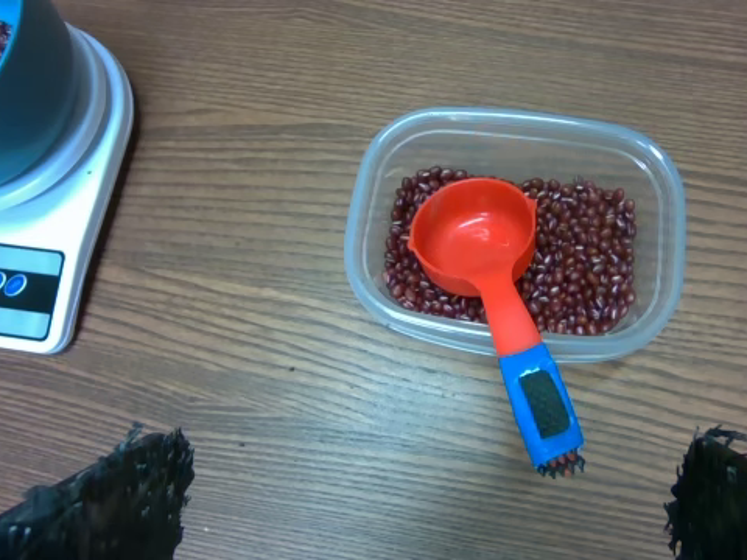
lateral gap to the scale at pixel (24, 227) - Left 0.26 m.
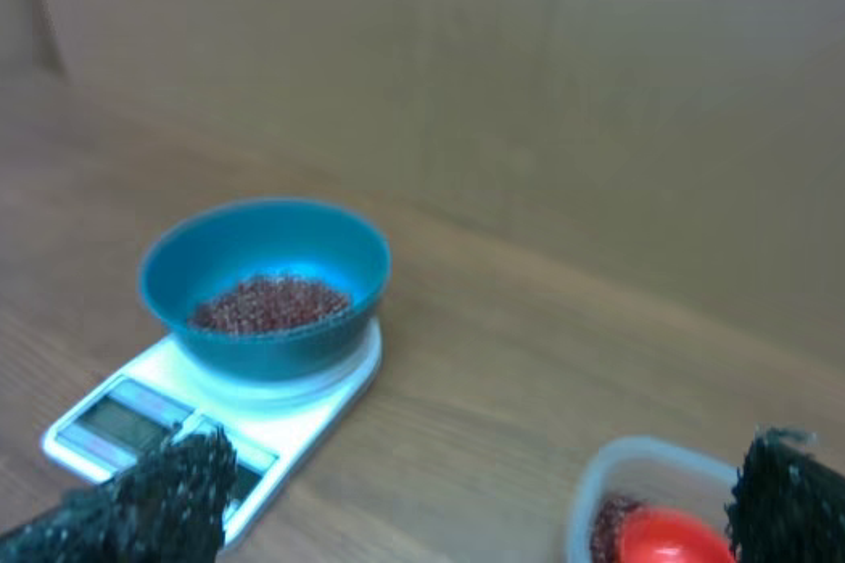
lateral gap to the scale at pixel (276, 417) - Left 0.15 m.
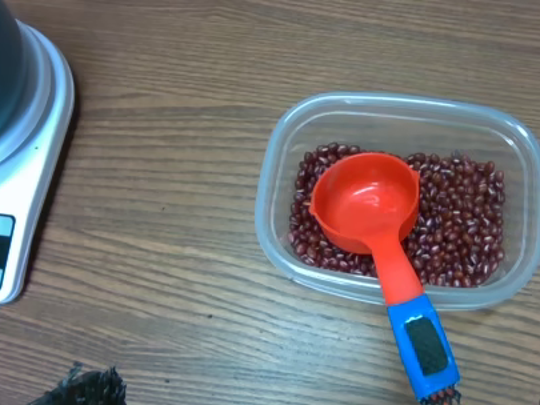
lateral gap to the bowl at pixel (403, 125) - Right 0.04 m.
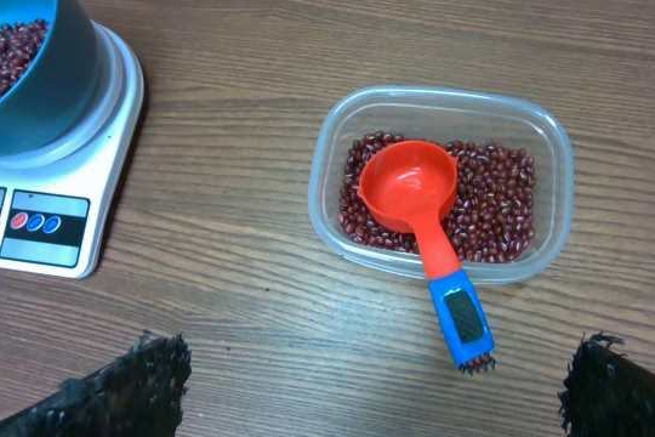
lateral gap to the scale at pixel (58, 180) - Left 0.26 m.
